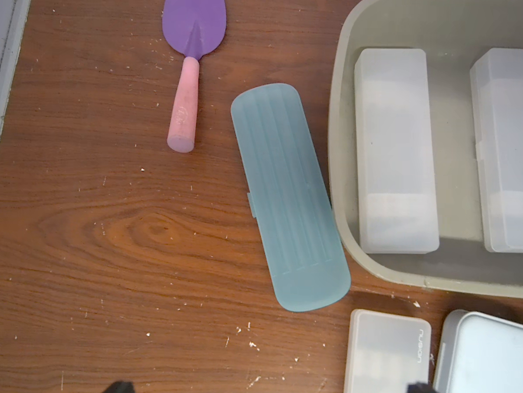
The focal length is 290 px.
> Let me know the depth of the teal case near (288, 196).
0.299 m.
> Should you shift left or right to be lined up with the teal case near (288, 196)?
Right.
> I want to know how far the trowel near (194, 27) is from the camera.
0.343 m.
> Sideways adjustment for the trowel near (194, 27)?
Left 0.088 m.
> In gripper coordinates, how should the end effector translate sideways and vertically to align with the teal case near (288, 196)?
Right 0.020 m / down 0.032 m.
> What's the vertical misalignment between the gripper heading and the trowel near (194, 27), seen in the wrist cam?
Up 0.115 m.
